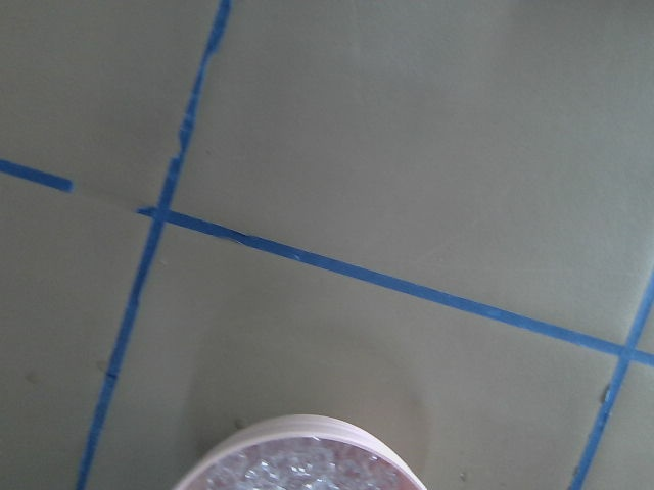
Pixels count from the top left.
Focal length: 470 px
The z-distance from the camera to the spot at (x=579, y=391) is 40.3cm.
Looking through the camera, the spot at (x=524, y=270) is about 39.2cm away.
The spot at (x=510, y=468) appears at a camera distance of 40.6cm.
